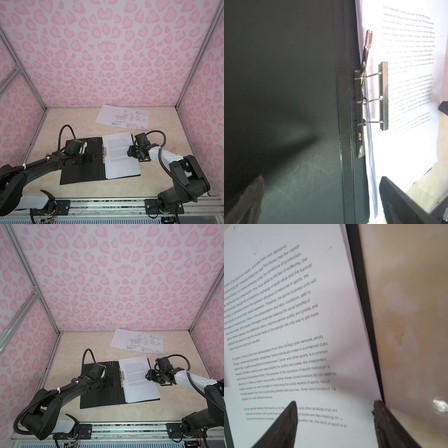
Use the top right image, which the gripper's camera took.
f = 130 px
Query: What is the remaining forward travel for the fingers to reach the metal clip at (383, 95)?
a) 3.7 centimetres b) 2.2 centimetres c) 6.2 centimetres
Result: c
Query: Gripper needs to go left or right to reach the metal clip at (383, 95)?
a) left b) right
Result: b
